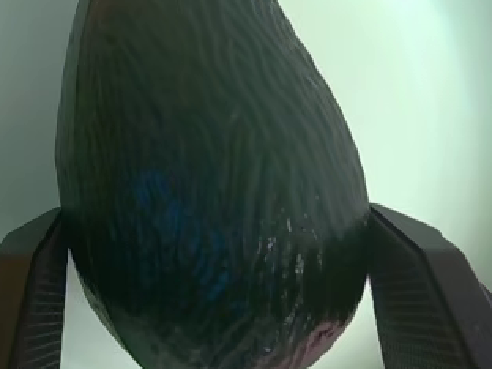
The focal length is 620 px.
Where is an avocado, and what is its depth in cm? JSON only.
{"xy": [212, 175], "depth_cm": 9.3}
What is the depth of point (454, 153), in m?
0.19
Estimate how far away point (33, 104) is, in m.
0.16
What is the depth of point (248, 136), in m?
0.09
